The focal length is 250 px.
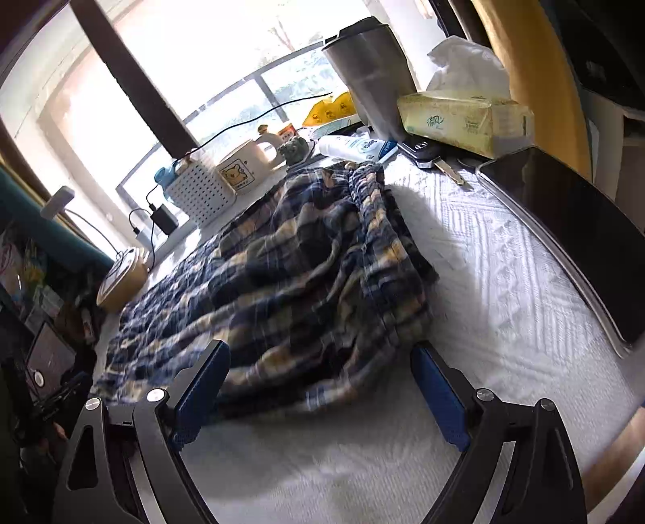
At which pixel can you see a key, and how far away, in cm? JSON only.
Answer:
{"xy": [427, 155], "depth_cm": 19.8}

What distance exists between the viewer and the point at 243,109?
154.5 cm

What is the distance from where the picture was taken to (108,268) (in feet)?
1.623

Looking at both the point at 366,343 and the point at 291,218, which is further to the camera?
the point at 291,218

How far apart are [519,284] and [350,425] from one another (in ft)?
0.379

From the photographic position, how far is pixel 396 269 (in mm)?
102

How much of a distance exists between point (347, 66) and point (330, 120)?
171 mm

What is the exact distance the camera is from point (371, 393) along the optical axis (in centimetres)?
11.2

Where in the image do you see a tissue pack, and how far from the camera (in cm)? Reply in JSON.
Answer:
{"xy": [464, 121], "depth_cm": 14.4}

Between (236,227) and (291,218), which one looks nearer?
(291,218)

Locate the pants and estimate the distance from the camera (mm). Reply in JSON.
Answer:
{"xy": [302, 262], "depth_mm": 153}

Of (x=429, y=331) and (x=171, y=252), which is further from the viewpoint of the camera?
(x=171, y=252)

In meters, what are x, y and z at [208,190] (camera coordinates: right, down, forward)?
(-0.206, -0.154, 0.405)

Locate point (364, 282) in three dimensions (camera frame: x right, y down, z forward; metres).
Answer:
(0.020, 0.004, 0.113)

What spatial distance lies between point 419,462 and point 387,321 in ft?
0.221

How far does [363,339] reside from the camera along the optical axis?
108 millimetres

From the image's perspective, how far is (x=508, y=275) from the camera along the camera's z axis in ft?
0.357

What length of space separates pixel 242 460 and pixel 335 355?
92 mm

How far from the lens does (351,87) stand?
226 mm

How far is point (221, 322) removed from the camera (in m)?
0.164
